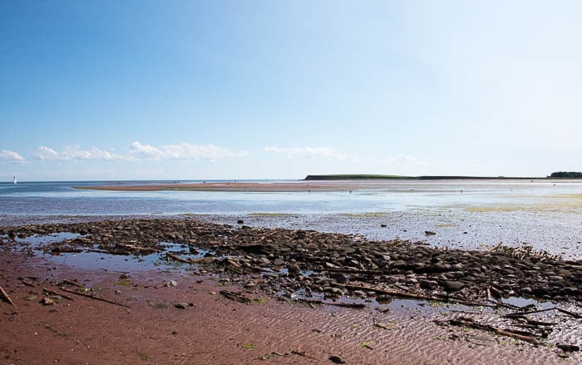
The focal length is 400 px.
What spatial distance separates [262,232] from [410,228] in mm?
9806

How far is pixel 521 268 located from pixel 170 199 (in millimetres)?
51596

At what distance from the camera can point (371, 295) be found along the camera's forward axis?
37.7 ft

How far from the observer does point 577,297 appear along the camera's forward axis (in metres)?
11.0

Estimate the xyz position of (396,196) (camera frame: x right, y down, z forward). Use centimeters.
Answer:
(1649, 222, 6231)

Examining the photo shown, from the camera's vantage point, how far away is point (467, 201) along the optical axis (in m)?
49.7

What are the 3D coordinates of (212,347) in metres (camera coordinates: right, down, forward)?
(-1.58, 3.31, 7.99)

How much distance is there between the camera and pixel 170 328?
29.6ft

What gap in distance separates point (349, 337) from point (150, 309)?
5.18 metres

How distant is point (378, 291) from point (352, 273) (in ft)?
6.89

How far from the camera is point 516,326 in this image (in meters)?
9.15

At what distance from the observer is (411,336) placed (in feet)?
28.4

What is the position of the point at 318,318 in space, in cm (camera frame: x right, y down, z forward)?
(66, 332, 973)

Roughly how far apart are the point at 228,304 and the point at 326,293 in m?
2.87

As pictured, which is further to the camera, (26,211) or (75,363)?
(26,211)

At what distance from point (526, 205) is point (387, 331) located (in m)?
40.9

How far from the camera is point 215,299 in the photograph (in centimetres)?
1114

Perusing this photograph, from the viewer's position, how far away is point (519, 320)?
9492mm

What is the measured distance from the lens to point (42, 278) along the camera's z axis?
43.3 feet

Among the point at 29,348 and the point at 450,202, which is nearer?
the point at 29,348

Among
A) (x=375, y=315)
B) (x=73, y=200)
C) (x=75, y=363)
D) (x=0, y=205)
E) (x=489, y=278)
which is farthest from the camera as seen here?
(x=73, y=200)

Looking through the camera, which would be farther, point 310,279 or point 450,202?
point 450,202

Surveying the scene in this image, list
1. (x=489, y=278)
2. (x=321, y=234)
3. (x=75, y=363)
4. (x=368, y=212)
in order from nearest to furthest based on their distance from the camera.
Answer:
(x=75, y=363) → (x=489, y=278) → (x=321, y=234) → (x=368, y=212)
